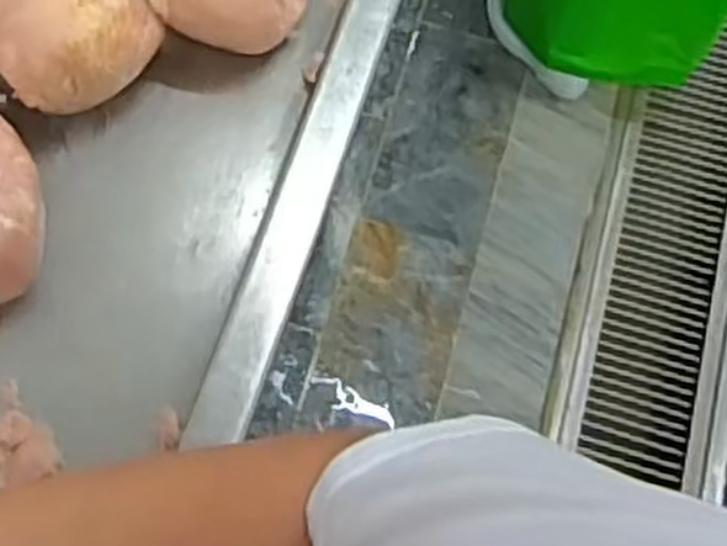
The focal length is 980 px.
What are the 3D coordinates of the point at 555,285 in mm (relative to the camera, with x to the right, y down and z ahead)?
(292, 17, 1651)

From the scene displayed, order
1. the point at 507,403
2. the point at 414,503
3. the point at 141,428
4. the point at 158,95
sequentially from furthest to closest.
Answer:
the point at 507,403 > the point at 158,95 > the point at 141,428 > the point at 414,503

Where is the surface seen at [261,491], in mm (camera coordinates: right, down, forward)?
(-46, 96, 438)

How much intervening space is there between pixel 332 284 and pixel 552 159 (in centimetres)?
44.4

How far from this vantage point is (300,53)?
0.765 m

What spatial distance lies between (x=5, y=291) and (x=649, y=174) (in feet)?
4.394

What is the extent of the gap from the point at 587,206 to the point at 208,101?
3.532 feet

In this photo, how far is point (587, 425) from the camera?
1628 mm

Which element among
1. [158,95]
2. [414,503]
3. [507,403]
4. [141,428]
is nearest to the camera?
[414,503]

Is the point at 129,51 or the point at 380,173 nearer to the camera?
the point at 129,51

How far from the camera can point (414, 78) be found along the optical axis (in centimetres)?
172.9

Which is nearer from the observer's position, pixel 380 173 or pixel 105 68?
pixel 105 68

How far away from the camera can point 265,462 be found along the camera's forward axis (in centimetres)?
44.4

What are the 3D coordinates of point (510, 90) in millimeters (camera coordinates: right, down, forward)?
(244, -316, 1761)

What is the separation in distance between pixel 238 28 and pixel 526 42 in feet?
3.535

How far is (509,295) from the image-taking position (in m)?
1.627

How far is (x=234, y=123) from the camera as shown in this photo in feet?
2.445

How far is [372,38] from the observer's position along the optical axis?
0.731 meters

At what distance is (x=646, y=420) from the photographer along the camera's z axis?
1640mm

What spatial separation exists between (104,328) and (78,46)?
0.652 feet

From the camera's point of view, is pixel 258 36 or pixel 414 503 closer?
pixel 414 503

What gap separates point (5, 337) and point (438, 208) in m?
1.075

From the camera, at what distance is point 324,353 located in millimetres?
1552
